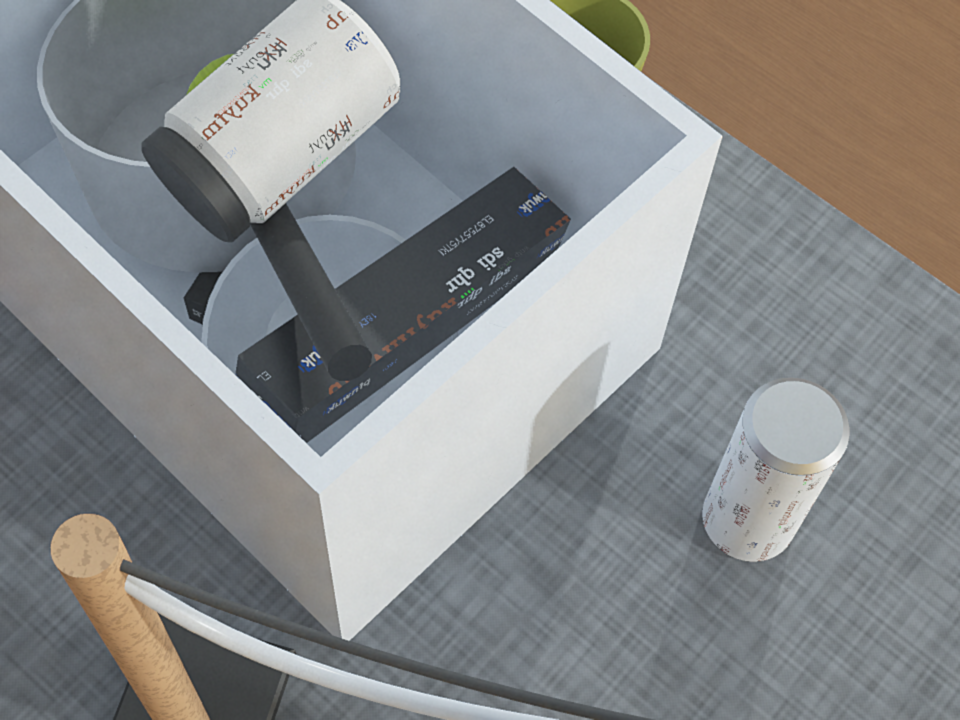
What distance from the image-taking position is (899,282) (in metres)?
0.965

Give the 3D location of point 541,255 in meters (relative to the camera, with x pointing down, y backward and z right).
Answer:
(-0.058, -0.863, 0.034)

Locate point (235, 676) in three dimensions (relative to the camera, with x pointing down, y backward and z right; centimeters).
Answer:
(16.7, -82.5, -12.9)

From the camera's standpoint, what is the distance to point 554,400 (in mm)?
836

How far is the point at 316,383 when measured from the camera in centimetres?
76.8

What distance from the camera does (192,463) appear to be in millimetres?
823

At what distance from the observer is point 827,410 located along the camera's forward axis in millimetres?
774

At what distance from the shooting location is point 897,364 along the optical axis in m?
0.939

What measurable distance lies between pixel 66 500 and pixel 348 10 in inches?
12.75

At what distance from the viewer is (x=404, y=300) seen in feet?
2.639

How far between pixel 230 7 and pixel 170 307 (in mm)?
187

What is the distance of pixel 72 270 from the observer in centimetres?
72.5

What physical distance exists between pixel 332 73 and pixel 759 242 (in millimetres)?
335

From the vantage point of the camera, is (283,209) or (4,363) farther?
(4,363)

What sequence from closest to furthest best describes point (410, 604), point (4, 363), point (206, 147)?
point (206, 147)
point (410, 604)
point (4, 363)

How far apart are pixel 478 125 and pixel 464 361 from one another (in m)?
0.251

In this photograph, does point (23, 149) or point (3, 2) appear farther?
point (23, 149)

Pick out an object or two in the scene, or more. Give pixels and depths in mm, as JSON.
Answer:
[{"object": "jar", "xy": [273, 116], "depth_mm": 749}]
